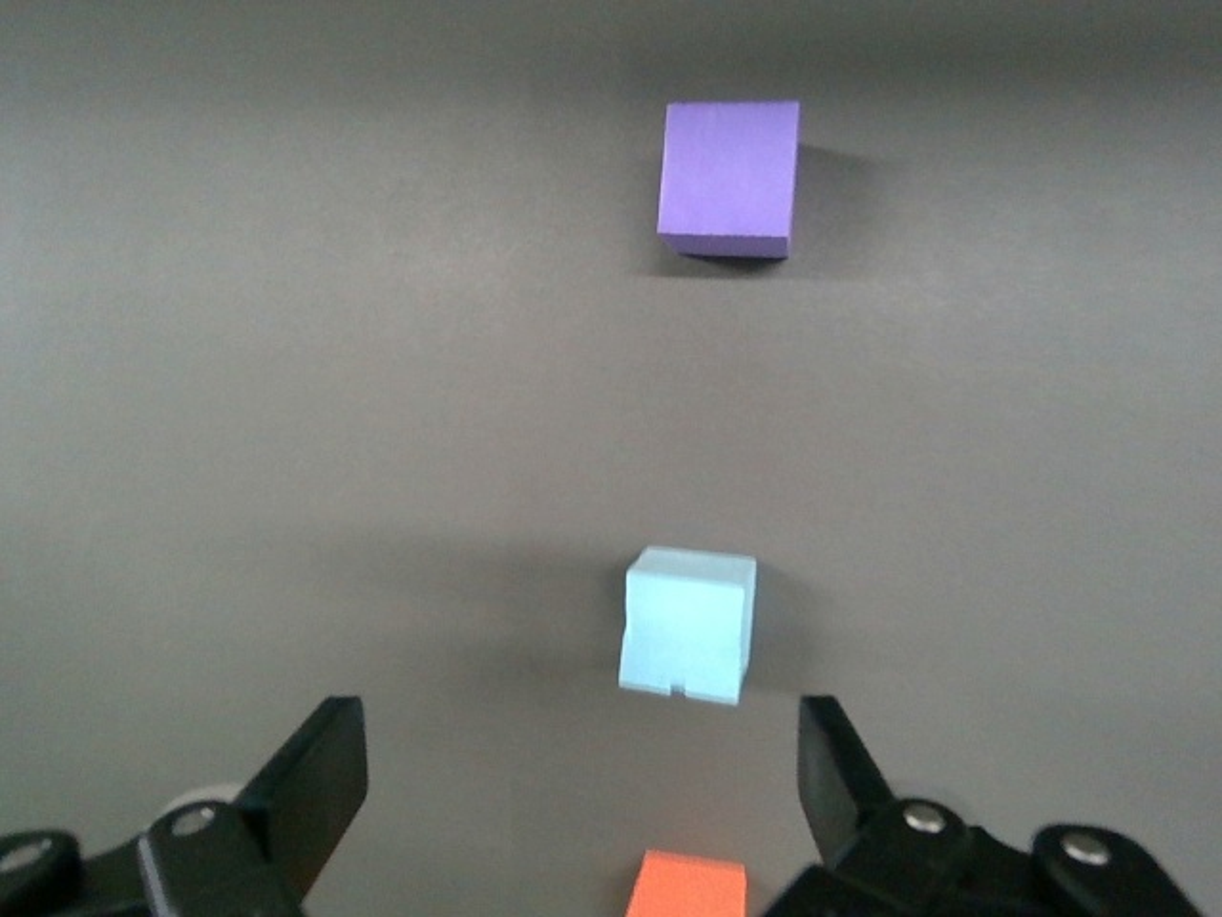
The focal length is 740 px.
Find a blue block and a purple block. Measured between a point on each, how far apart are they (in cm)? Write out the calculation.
Blue block: at (688, 625), depth: about 36.4 cm
Purple block: at (728, 176), depth: about 34.2 cm
Gap in the image plane: about 21.3 cm
Depth gap = 36.4 - 34.2 = 2.2 cm
Straight-line distance = sqrt(gap in the image plane^2 + depth gap^2) = sqrt(21.3^2 + 2.2^2) = 21.4 cm
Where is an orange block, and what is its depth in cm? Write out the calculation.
Pixel: (688, 885)
Edge pixels: (634, 883), (747, 883)
Size in pixels = 747 - 634 = 113 px
True size: about 6.4 cm
Depth = focal length * true size / size in pixels = 740 * 6.4 / 113 = 41.9 cm
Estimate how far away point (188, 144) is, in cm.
47.2
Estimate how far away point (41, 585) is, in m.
0.54
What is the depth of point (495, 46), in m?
0.42
